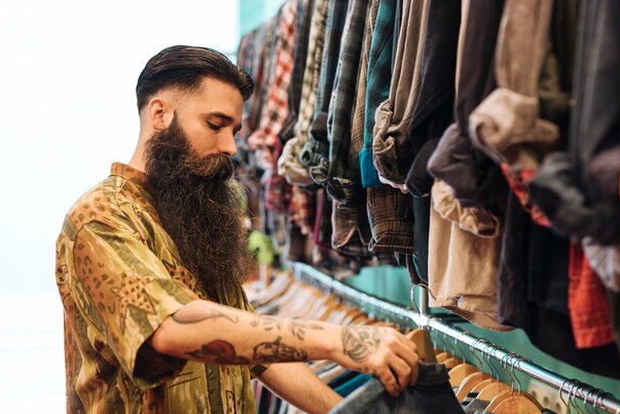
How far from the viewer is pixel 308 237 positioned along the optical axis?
342cm

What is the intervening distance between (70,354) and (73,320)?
122mm

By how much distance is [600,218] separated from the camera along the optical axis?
0.84 metres

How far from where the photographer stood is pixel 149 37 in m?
5.17

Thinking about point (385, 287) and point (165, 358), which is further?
point (385, 287)

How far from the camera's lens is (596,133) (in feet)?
2.78

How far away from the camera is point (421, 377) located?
1252 millimetres

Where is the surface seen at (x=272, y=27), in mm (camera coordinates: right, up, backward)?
(-178, 863, -3457)

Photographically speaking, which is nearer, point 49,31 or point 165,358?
point 165,358

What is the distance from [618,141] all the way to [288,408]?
1.54 metres

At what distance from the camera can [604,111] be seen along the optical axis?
33.4 inches

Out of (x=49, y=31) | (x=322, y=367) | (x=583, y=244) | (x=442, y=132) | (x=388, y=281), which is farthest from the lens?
(x=49, y=31)

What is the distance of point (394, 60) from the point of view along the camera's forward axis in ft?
4.93

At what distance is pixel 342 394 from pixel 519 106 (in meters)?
1.17

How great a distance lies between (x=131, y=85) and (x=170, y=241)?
3.86 metres

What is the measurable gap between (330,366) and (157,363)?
39.2 inches

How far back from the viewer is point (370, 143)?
1.55 m

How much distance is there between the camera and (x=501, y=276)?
42.6 inches

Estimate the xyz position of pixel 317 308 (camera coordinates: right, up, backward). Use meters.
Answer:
(0.03, -0.45, -3.19)

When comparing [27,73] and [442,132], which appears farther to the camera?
[27,73]

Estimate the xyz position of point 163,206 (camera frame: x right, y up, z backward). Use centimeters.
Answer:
(-33, 0, -162)

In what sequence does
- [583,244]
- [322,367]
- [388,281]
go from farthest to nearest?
[388,281]
[322,367]
[583,244]

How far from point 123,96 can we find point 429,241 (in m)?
4.18
